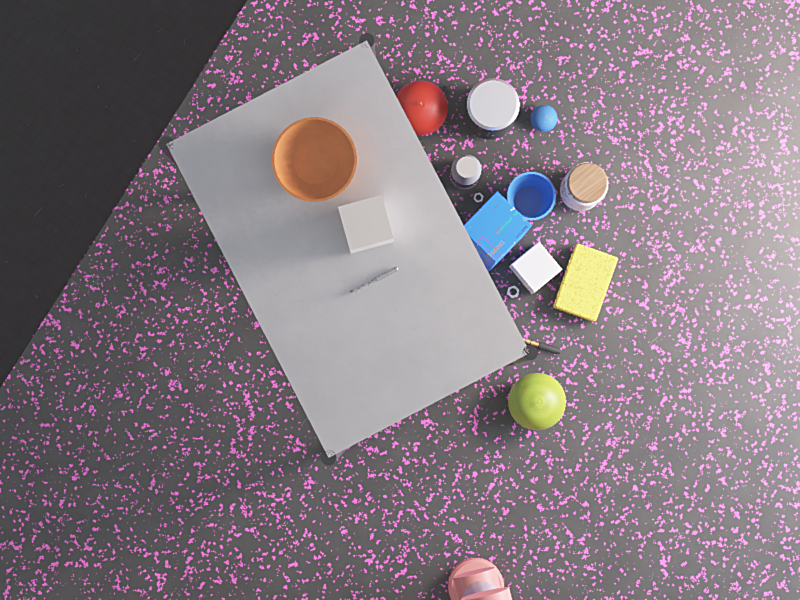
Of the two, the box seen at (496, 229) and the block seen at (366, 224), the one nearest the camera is the block.
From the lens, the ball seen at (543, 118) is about 2.83 m away.
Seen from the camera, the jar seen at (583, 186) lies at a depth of 2.76 m.
